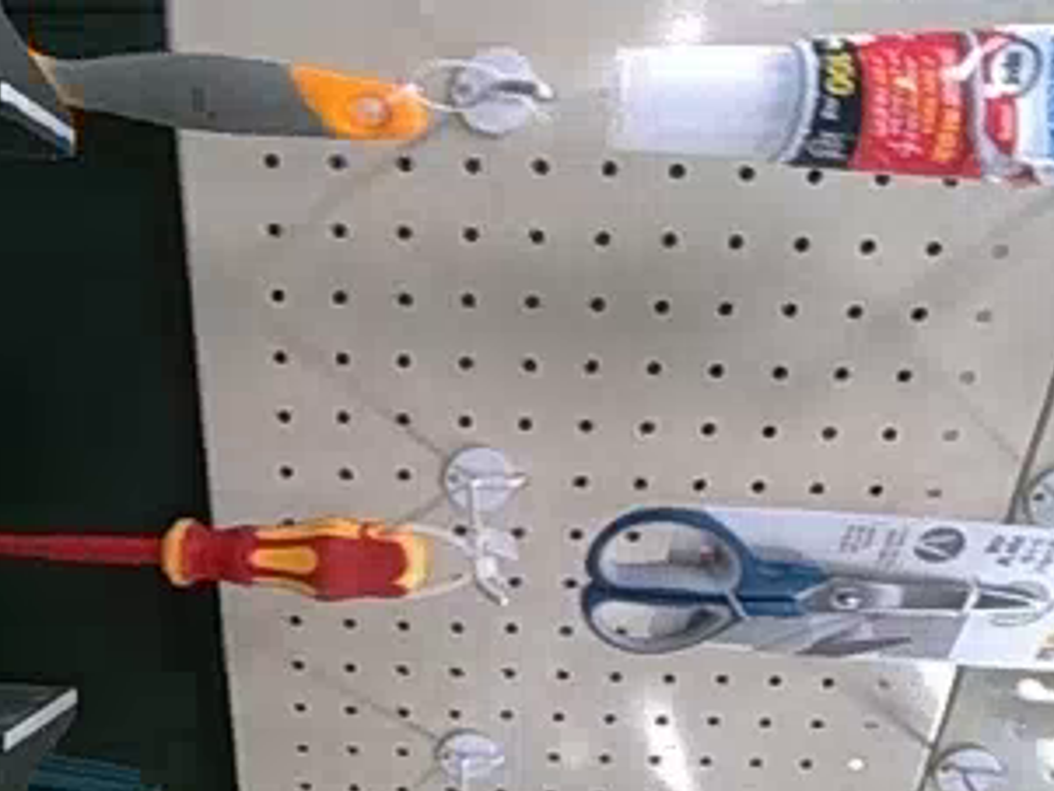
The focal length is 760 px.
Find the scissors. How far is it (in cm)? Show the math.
Position in the image: (660, 603)
Endpoints: (593, 581), (975, 581)
Size in the image = 975 - 593 = 382 px
Actual size ≈ 14.4 cm
Distance = focal length * actual size / size in the image = 760 * 14.4 / 382 = 28.6 cm
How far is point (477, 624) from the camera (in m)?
0.403
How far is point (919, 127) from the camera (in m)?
0.224
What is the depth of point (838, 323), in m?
0.340
